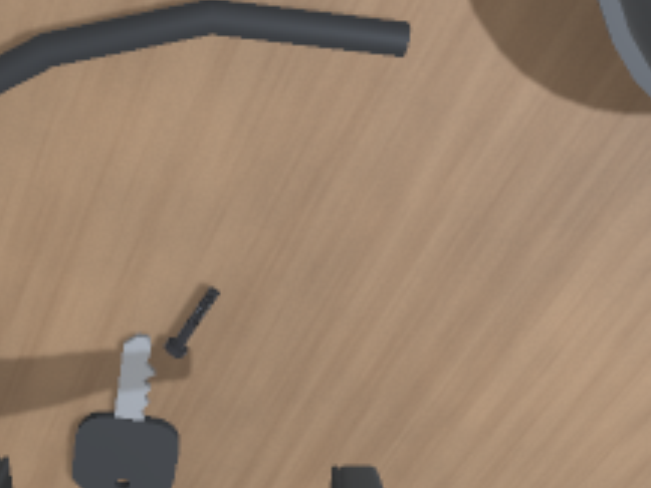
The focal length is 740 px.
Q: Give an estimate of the distance between the key at <128, 438> and the bolt at <191, 323>.
(A) 3.1in
(B) 1.6in
A: B
Q: Is the spot at <408, 52> located more distant from the camera compared to the key at <128, 438>?
(A) No
(B) Yes
A: A
Q: Find the distance between the spot at <417, 405> and the spot at <339, 257>.
(A) 1.9in
(B) 1.1in
A: A
Q: Is the spot at <233, 384> less than 20in away from where the picture was taken?
(A) Yes
(B) No
A: A
Q: How far from the camera would you say the bolt at <191, 323> is?
(A) 6.9in
(B) 13.5in
(C) 3.5in
(D) 1.8in
A: A
